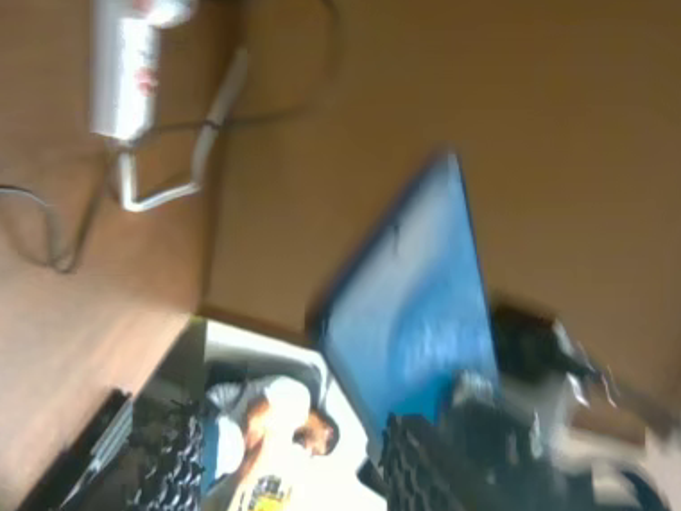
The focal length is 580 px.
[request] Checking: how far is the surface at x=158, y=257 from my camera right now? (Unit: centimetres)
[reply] About 72.3 cm from the camera.
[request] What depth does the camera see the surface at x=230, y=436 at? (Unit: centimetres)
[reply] It's 253.1 cm away.
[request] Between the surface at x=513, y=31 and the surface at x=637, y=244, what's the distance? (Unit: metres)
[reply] Straight line: 0.344 m.
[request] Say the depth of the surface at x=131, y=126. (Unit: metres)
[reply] Its depth is about 0.506 m.
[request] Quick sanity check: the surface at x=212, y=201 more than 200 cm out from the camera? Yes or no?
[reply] No.
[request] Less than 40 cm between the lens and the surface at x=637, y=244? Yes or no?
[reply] No.
